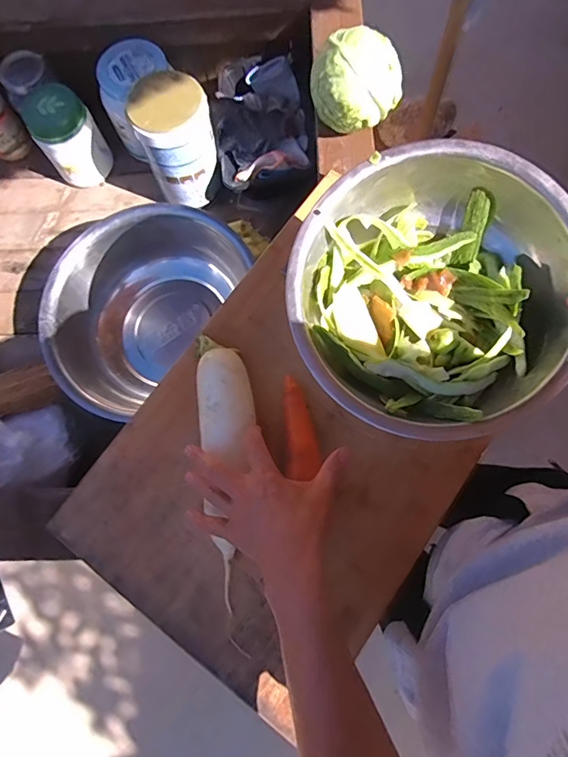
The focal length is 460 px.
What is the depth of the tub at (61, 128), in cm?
82.8
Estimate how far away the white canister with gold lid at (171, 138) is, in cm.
77.3
